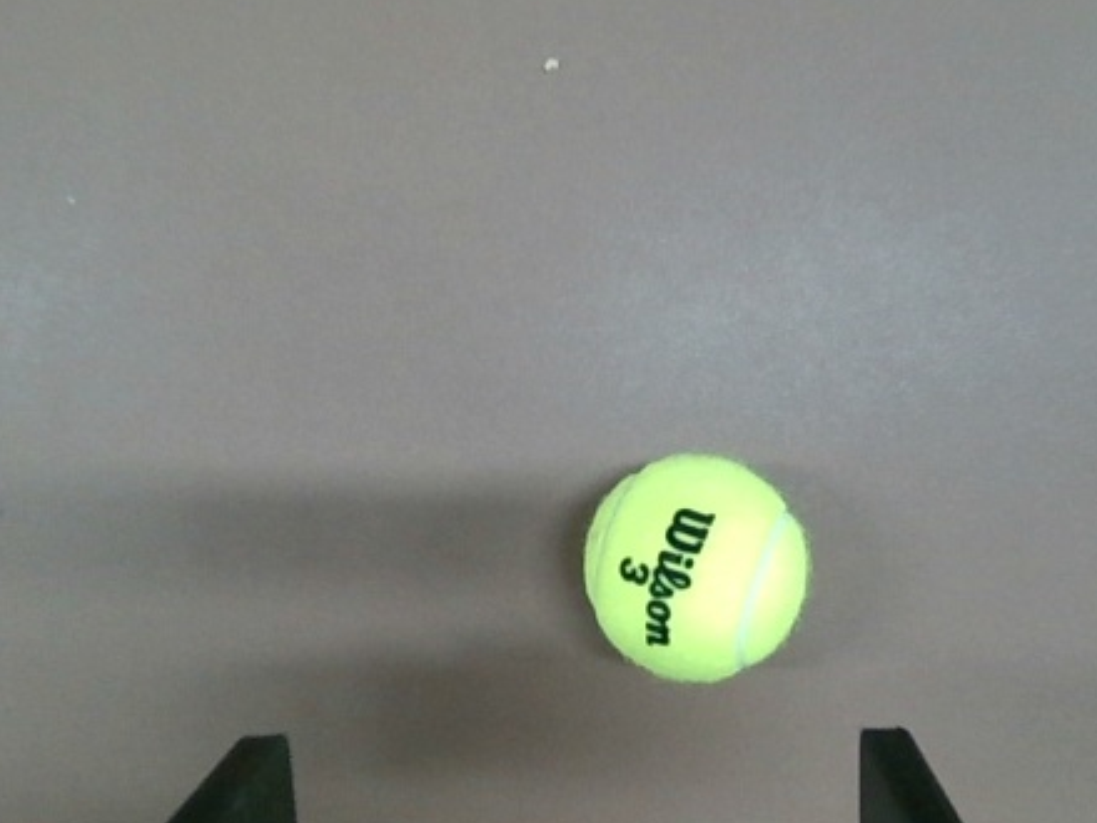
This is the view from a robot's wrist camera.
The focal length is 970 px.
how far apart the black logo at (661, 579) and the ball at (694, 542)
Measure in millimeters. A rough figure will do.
14
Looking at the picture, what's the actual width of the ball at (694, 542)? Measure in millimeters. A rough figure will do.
65
